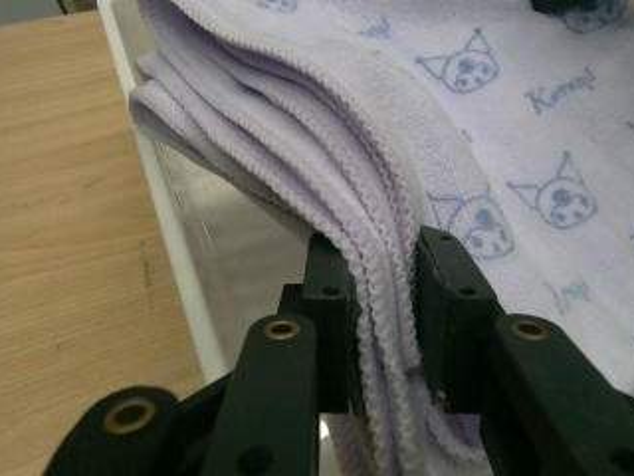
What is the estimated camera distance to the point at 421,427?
3.42 inches

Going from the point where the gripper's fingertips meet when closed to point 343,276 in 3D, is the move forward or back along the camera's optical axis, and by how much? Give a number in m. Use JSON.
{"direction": "back", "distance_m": 0.031}

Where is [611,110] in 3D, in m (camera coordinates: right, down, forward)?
(0.113, -0.049, 0.159)

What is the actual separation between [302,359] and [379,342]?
0.026 metres

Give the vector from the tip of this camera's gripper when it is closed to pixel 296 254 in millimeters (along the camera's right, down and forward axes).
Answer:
(-26, 1, 112)

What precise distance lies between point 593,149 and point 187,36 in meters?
0.145

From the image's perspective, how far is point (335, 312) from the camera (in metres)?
0.076

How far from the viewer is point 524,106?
0.518 ft

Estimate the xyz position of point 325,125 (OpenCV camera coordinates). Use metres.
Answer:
(0.002, -0.025, 0.098)

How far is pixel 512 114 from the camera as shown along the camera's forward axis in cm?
15.7

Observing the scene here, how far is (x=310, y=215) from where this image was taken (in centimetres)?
9.2

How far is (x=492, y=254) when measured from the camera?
11.8cm

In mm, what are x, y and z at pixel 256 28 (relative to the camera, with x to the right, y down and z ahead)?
(-17, -60, 125)

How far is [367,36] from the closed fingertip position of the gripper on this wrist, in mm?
97

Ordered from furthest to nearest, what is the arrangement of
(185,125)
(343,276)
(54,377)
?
(54,377) → (185,125) → (343,276)

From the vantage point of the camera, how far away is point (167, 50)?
11.8cm

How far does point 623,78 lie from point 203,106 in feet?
0.527

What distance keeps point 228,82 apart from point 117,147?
0.197 m

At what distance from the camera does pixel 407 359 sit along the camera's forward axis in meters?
0.088

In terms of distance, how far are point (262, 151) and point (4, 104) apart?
29.6cm

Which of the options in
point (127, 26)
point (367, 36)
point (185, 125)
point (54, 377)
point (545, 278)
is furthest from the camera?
point (127, 26)

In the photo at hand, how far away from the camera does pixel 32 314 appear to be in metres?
0.210

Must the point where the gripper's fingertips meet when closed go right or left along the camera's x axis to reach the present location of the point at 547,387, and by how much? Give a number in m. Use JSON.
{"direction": "right", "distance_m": 0.017}

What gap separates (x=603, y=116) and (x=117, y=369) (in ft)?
0.741

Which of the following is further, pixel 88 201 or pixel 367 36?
pixel 88 201

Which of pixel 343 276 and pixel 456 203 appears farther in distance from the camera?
pixel 456 203
